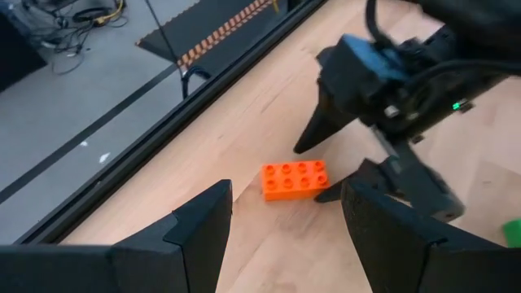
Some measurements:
<question>Give the depth of the orange block near <295, 180> relative to the camera. (Unit: inches)</question>
<answer>10.1 inches.</answer>
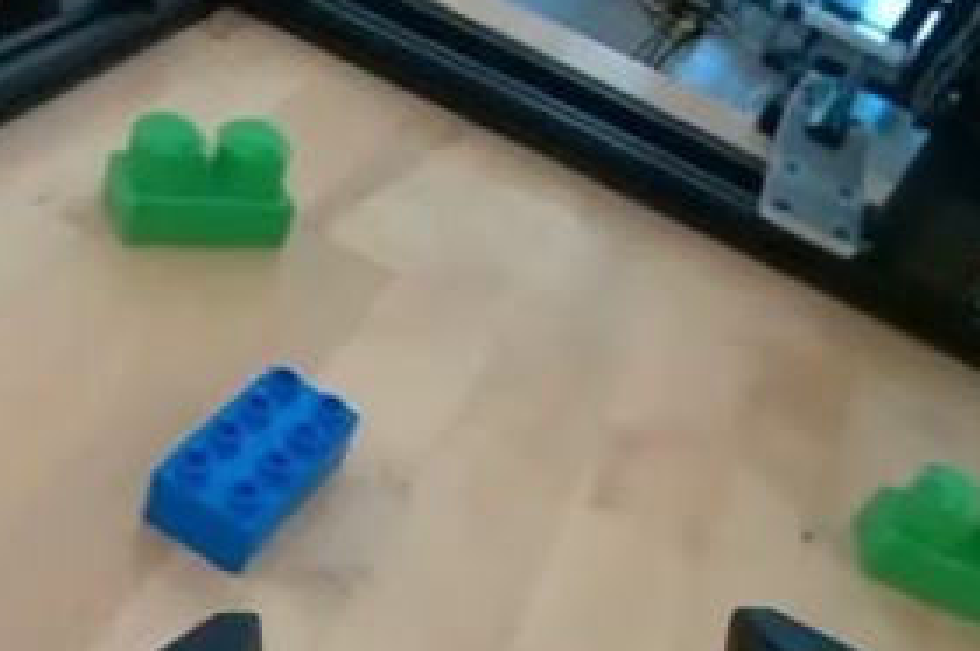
<question>Give the depth of the green block near <190, 194> relative to the camera. (Unit: inches)</question>
<answer>15.8 inches.</answer>
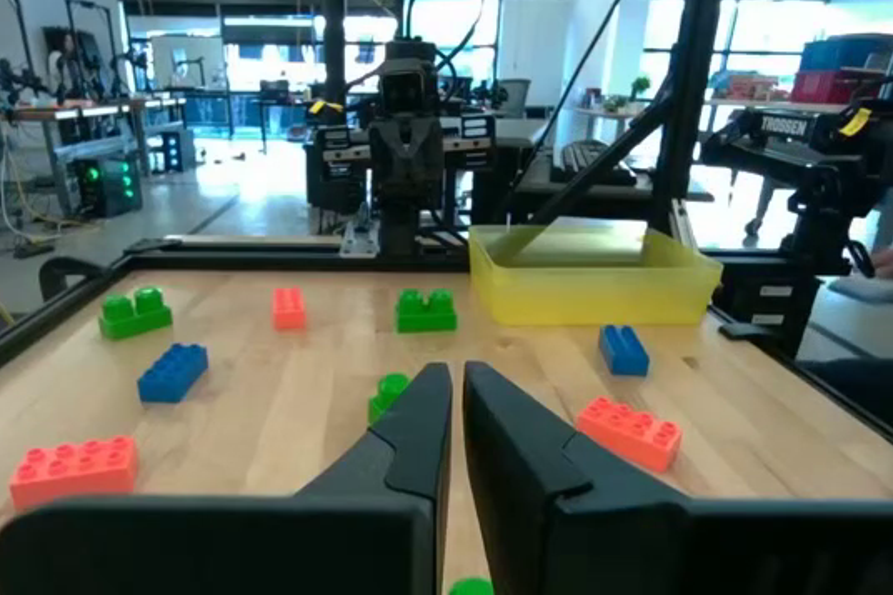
<question>Give the depth of the orange block near <638, 437> relative to the camera. (Unit: inches)</question>
<answer>14.5 inches.</answer>
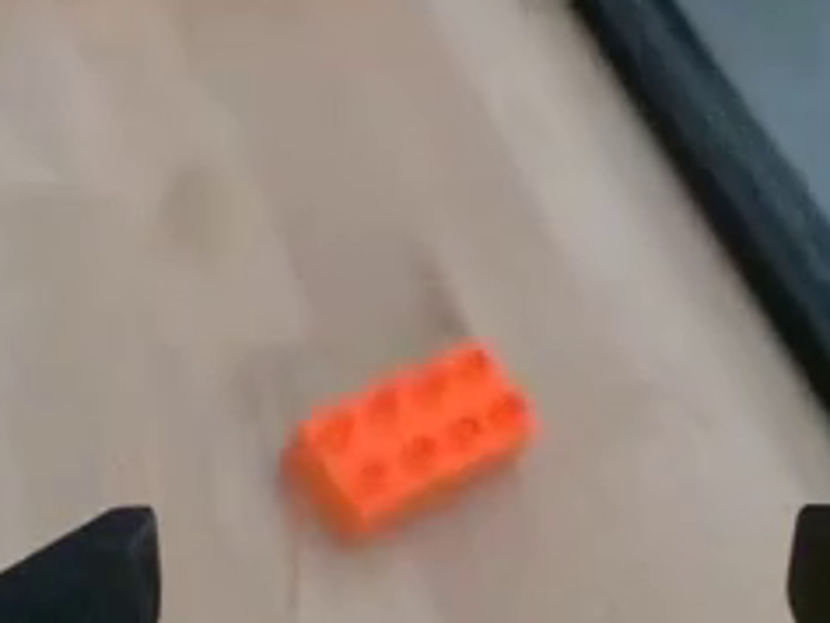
<question>Give the depth of the orange block near <436, 425> relative to the camera. (Unit: inches)</question>
<answer>11.7 inches.</answer>
